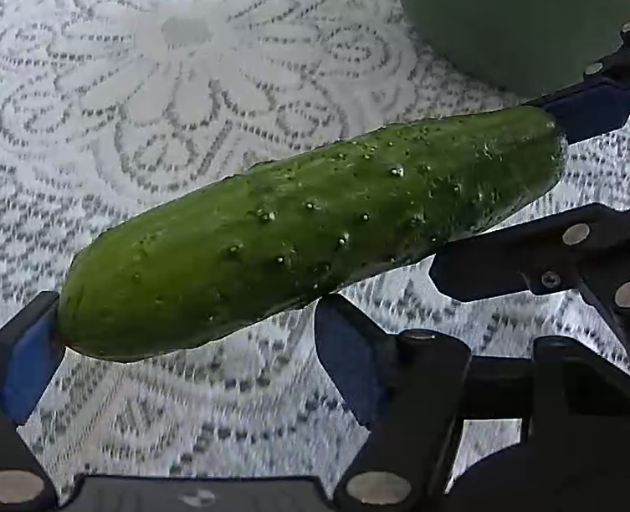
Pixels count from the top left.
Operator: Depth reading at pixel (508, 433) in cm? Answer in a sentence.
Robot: It's about 19.6 cm away.
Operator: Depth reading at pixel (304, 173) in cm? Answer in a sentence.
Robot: It's about 14.8 cm away.
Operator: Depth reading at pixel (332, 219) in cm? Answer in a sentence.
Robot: It's about 14.3 cm away.
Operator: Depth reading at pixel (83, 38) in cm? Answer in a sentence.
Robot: It's about 31.9 cm away.
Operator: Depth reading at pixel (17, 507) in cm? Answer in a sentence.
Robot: It's about 5.6 cm away.
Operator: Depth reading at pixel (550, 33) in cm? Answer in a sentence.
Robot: It's about 25.8 cm away.
